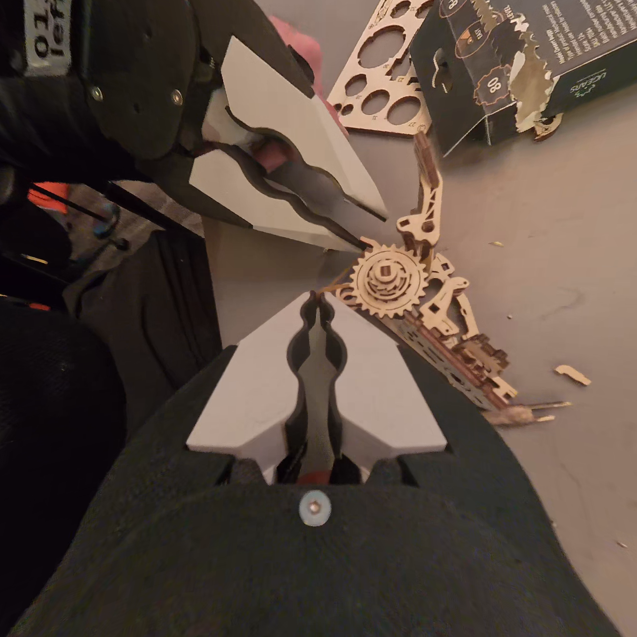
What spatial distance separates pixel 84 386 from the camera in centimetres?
20.8

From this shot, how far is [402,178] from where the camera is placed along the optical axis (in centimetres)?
17.3

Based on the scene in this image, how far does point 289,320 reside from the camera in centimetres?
10.8

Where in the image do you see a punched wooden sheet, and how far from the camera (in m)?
(383, 79), 0.192 m

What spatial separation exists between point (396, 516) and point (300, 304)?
8.4 centimetres

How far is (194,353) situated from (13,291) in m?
0.36

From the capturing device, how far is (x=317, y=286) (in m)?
0.18

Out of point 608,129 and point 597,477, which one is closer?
point 597,477

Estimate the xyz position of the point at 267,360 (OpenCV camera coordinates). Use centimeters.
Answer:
(-1.7, 1.3, 8.8)

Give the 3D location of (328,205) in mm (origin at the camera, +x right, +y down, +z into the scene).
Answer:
(7, -81, 194)

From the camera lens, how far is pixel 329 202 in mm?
194

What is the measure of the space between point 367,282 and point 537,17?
15.0cm

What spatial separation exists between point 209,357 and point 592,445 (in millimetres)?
229

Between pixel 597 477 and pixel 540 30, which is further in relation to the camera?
pixel 540 30

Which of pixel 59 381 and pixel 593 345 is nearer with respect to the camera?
pixel 593 345

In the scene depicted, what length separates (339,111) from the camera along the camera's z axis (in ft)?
0.67

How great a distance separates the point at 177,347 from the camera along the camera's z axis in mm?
229

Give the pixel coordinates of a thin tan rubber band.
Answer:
(334, 283)

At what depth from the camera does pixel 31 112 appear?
0.691 feet
